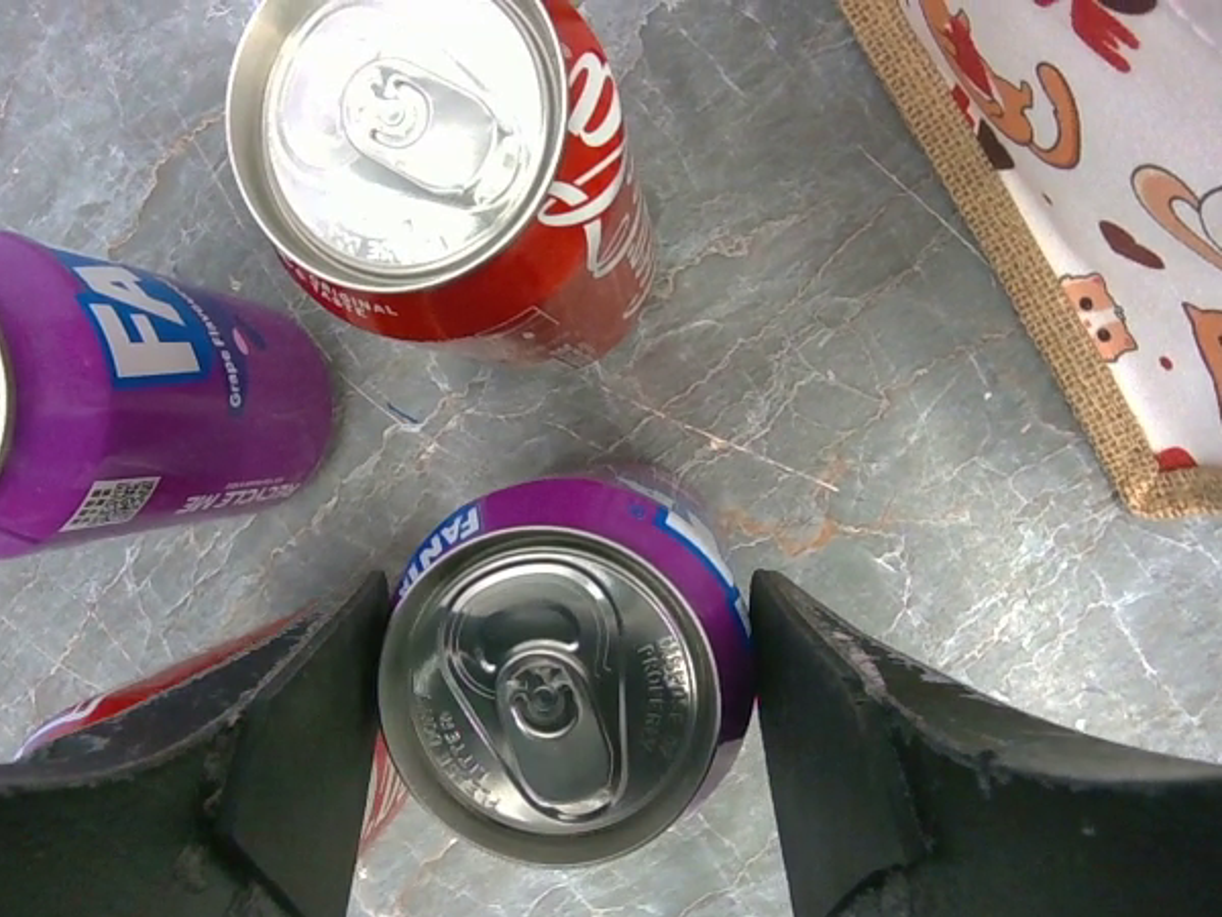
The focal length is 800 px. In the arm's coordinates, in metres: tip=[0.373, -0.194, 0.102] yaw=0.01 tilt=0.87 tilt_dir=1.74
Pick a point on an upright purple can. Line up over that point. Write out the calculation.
Upright purple can: at (567, 704)
Where the gripper would land: (570, 590)
Error right in the image ≈ 0.006 m
Error up in the image ≈ -0.012 m
Image right, in the arm's axes = (cos(yaw), sin(yaw)) = (cos(0.01), sin(0.01)) = (1.000, 0.010)
Image up, in the arm's axes = (-sin(yaw), cos(yaw)) = (-0.010, 1.000)
Move = error right × image right + error up × image up = 0.006 × (1.000, 0.010) + (-0.012) × (-0.010, 1.000) = (0.006, -0.012) m
Goal = tip + move = (0.373, -0.194) + (0.006, -0.012) = (0.379, -0.206) m
Length of the move = √(0.006² + (-0.012)²) = 0.013 m
Lined up already (within 0.02 m)? 0.013 < 0.02, so yes
